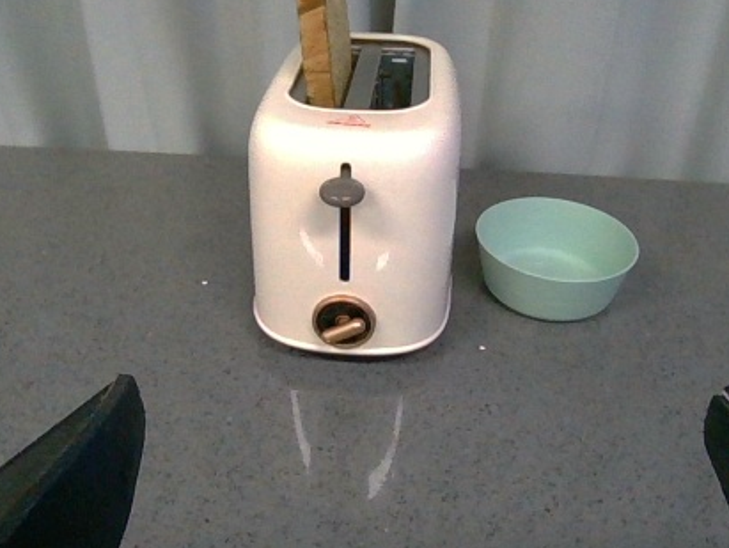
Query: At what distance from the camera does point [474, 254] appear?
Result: 593 mm from the camera.
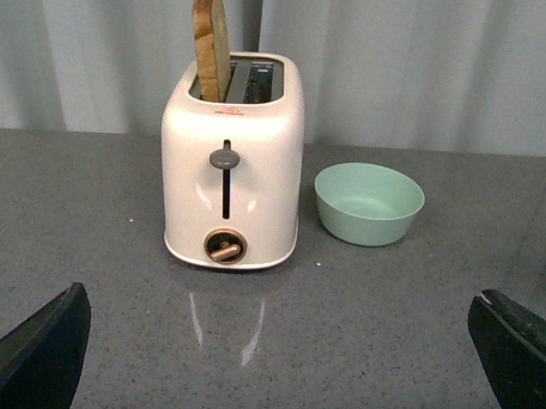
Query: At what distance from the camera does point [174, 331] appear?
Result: 401 mm from the camera.
